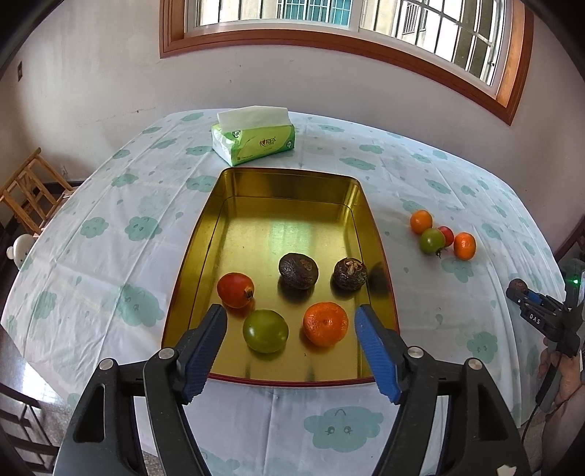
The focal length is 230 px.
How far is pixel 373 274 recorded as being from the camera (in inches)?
8.46

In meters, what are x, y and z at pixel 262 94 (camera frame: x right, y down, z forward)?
(-0.109, -0.587, 0.706)

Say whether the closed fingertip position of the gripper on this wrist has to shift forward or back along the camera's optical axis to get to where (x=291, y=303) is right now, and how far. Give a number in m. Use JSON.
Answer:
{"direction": "forward", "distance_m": 0.082}

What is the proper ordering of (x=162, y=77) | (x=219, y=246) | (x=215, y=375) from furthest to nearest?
(x=162, y=77), (x=219, y=246), (x=215, y=375)

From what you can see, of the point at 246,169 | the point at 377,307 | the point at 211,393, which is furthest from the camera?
the point at 246,169

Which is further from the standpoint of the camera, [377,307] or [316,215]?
[316,215]

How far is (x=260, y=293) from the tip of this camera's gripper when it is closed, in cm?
9.0

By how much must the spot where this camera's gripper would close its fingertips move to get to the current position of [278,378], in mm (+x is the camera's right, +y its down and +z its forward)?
(-11, 73, 36)

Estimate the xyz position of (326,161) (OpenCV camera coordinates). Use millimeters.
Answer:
(65, -162, 391)

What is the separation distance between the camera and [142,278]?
21.1 cm

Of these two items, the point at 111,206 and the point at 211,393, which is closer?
the point at 211,393

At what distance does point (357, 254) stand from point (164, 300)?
21.9cm

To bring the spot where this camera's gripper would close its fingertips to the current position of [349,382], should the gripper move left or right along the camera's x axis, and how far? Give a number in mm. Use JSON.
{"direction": "right", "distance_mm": 38}

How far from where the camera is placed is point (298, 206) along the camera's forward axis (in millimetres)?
299

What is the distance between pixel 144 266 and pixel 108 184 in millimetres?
253

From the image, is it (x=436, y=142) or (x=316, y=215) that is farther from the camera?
(x=436, y=142)

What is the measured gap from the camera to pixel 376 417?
0.145 metres

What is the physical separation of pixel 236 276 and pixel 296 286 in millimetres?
56

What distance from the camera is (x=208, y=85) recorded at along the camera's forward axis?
0.683 meters

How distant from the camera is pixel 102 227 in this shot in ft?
0.820

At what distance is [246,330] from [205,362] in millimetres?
91

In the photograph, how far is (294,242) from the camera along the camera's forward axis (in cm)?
26.0

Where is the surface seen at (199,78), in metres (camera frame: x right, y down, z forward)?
(-0.369, -0.684, 0.658)

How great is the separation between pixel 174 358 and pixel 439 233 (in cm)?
30.5

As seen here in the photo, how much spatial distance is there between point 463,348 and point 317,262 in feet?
0.678

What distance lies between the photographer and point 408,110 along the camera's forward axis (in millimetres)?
656

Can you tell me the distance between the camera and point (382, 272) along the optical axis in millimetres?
190
